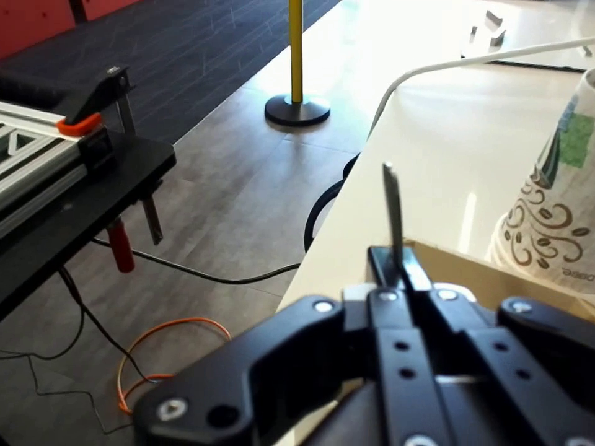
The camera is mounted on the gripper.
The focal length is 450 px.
Question: How much more remote from the camera is the spot at pixel (522, 154) than the spot at pixel (362, 251) in inches? Number only.
Answer: 4.4

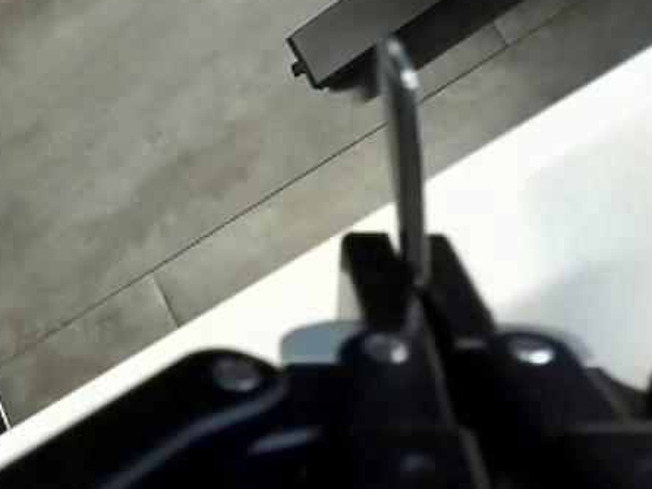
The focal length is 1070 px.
Question: How much more remote from the camera is the spot at pixel (199, 325) than the spot at pixel (13, 476) in inches? Number only.
Answer: 4.4

